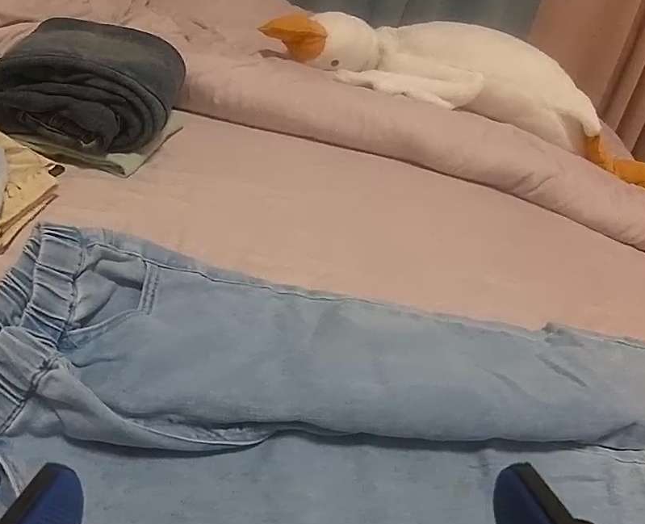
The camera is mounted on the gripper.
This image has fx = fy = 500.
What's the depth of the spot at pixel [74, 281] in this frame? 11.4 inches
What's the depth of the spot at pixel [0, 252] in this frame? 13.1 inches
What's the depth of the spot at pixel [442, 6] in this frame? 52.2 inches
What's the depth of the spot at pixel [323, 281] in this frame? 16.4 inches
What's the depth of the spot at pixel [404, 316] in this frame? 15.5 inches
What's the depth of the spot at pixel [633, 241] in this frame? 30.2 inches
